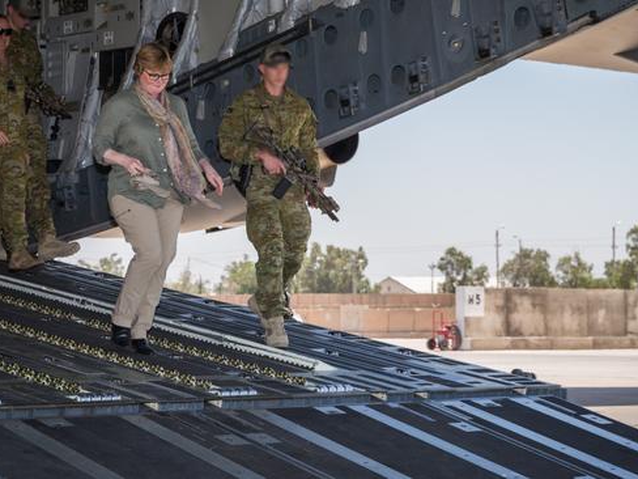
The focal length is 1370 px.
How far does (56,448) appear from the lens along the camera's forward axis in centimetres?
470

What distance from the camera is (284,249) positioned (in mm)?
7858

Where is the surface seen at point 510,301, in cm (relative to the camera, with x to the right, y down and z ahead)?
(430, 140, 3078)

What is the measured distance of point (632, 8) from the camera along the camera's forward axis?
8.94 meters

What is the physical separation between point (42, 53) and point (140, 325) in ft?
20.3

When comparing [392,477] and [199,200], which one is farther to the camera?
[199,200]

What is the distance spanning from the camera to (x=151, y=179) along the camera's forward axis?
6.71m

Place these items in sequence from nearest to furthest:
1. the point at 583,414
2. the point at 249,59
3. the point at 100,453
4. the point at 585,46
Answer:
the point at 100,453 → the point at 583,414 → the point at 249,59 → the point at 585,46

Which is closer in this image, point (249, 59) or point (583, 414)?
point (583, 414)

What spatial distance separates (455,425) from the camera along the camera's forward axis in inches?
232

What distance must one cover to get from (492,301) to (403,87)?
20934 mm

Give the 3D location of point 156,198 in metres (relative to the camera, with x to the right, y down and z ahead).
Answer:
(-0.80, -0.20, 6.77)

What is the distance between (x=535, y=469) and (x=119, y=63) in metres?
7.43

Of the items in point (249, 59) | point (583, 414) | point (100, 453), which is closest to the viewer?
point (100, 453)

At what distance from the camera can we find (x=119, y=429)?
504 centimetres

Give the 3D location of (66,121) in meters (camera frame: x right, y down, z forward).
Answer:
(-2.23, -1.04, 12.10)

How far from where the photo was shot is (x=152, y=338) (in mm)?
7397

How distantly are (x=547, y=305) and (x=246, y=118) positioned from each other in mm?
24458

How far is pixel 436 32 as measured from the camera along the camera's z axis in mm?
9789

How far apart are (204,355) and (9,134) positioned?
308cm

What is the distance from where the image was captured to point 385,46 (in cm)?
1011

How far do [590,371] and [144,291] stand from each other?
49.9 feet

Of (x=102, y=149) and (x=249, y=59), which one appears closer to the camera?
(x=102, y=149)
